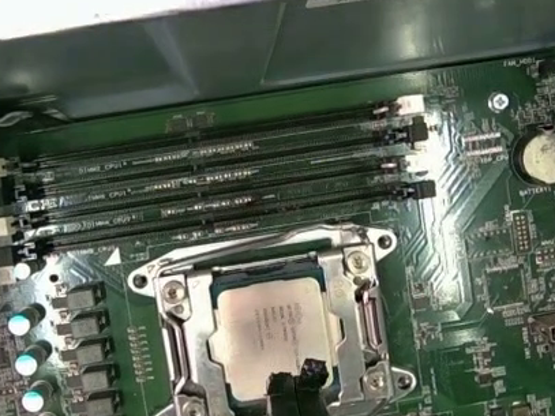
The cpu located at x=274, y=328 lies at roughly 20 cm from the camera.
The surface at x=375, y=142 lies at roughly 21 cm from the camera.
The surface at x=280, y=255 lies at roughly 21 cm from the camera.
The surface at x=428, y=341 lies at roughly 22 cm from the camera.
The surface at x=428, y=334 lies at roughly 22 cm from the camera.
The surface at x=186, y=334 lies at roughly 20 cm from the camera.
